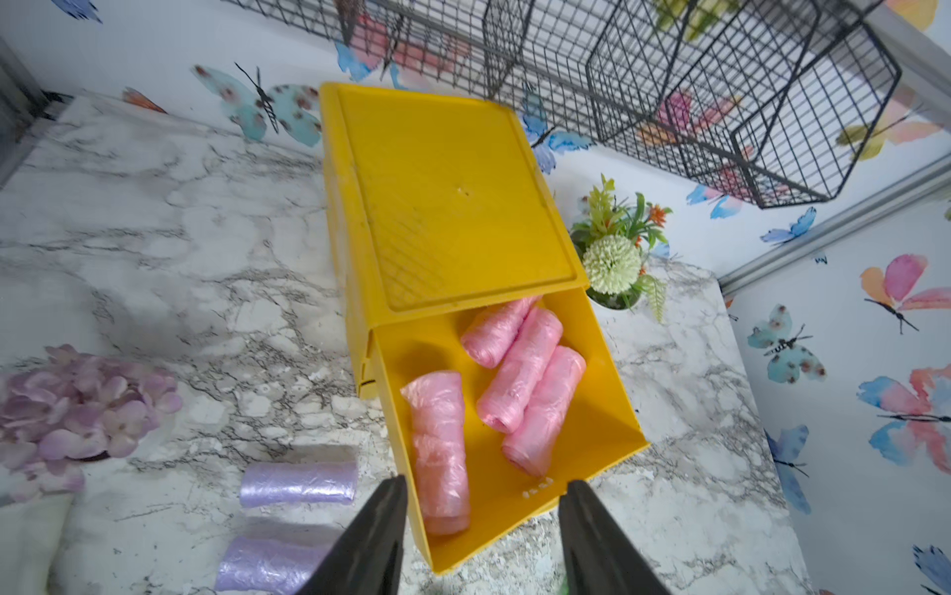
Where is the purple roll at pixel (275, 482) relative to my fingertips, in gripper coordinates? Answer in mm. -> 193 to the left, then 194 down, then 146 forward
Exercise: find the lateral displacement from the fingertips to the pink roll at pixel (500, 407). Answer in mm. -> 15 to the right
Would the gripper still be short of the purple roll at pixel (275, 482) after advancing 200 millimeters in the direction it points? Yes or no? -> No.
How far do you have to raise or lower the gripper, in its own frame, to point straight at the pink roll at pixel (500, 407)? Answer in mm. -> 93 down
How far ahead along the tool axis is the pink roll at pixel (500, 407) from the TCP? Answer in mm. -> 130
